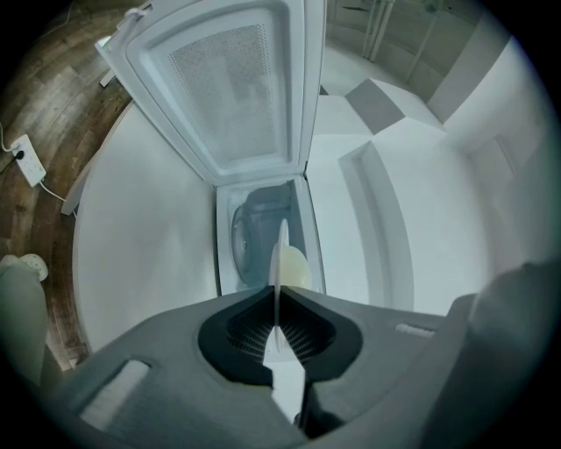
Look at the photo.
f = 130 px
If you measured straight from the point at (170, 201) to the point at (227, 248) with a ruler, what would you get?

My estimate is 16.6 cm.

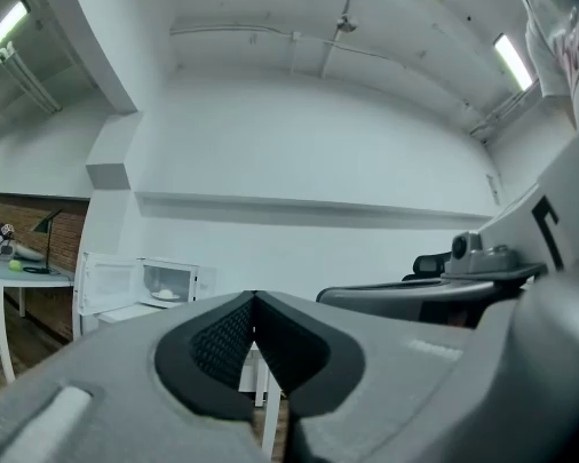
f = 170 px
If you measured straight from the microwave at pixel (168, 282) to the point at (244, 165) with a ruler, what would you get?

My estimate is 99.3 cm.

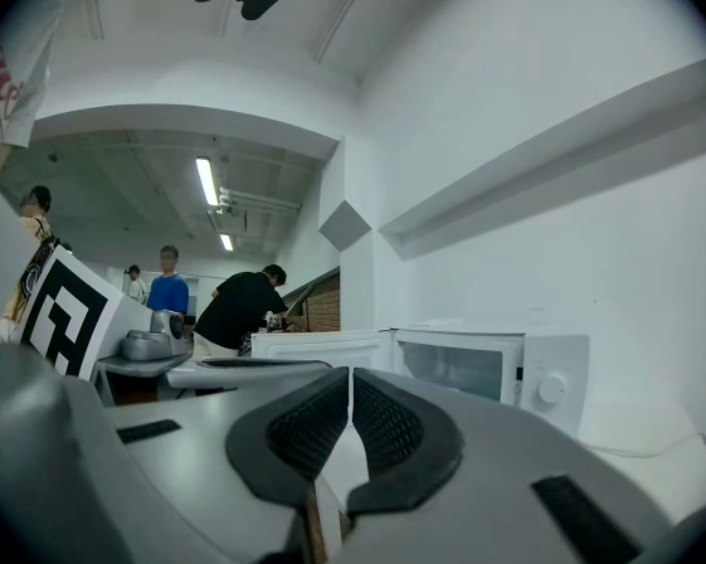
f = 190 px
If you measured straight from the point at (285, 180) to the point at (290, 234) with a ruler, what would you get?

My estimate is 114.8 cm.

